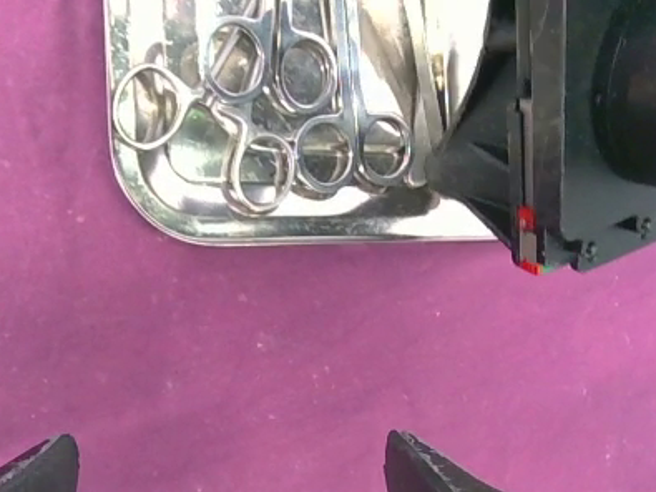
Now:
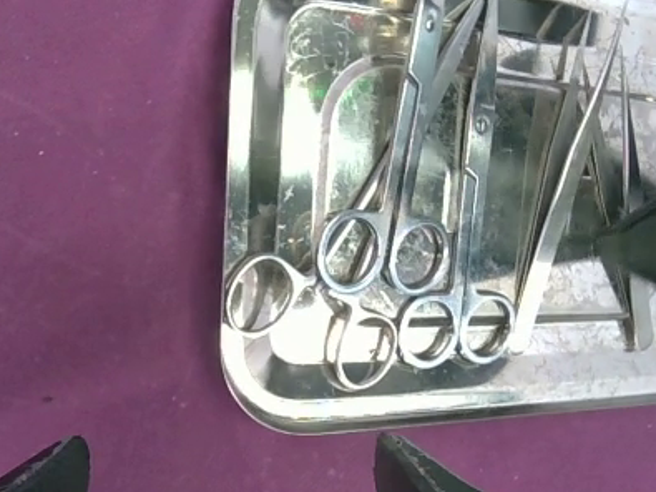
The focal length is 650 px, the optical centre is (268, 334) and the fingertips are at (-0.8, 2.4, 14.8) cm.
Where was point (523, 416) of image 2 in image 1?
[434, 242]
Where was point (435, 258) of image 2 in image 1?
[323, 77]
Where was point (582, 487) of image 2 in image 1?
[507, 328]
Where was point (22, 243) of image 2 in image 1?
out of view
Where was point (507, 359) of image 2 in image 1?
[408, 185]
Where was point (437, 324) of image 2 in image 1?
[333, 146]
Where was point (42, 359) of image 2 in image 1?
out of view
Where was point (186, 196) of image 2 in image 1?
[65, 0]
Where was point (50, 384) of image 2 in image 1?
out of view
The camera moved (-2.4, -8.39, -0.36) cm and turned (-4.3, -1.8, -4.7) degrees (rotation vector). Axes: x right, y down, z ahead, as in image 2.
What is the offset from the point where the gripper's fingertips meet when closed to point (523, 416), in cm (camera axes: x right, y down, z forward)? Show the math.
Match in image 1: (434, 242)
Lens distortion: small
Corrected for the turn = (434, 242) rotated by (4.3, 1.8, 4.7) degrees = (467, 206)
Shift in y = 206 - 416 = -210 px
Pixels from centre = 206 - 334 = -128 px
Depth = (focal length * move down - pixels from centre * move ahead) / shift = (650 * (-8.39) - (-128) * (-0.36)) / (-210) = (-5453.5 - 46.08) / (-210) = -5499.58 / (-210) = 26.2 cm
Right of the camera = (x - centre x) * depth / focal length = (523 - 268) * 26.2 / 650 = 10.3 cm
Down from the camera = (y - centre y) * depth / focal length = (416 - 334) * 26.2 / 650 = 3.3 cm
Offset = (right, down, depth) - fingertips = (10.3, 3.3, 26.2) - (-0.8, 2.4, 14.8) = (11.1, 0.9, 11.4) cm
Between the fingers? no
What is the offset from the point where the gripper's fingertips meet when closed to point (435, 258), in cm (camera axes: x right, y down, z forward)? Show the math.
Match in image 1: (323, 77)
Lens distortion: small
Corrected for the turn = (323, 77) rotated by (4.3, 1.8, 4.7) degrees = (370, 24)
Shift in y = 24 - 258 = -234 px
Pixels from centre = 24 - 334 = -310 px
Depth = (focal length * move down - pixels from centre * move ahead) / shift = (650 * (-8.39) - (-310) * (-0.36)) / (-234) = (-5453.5 - 111.6) / (-234) = -5565.1 / (-234) = 23.8 cm
Right of the camera = (x - centre x) * depth / focal length = (435 - 268) * 23.8 / 650 = 6.1 cm
Down from the camera = (y - centre y) * depth / focal length = (258 - 334) * 23.8 / 650 = -2.8 cm
Offset = (right, down, depth) - fingertips = (6.1, -2.8, 23.8) - (-0.8, 2.4, 14.8) = (6.9, -5.2, 9.0) cm
Between the fingers? no
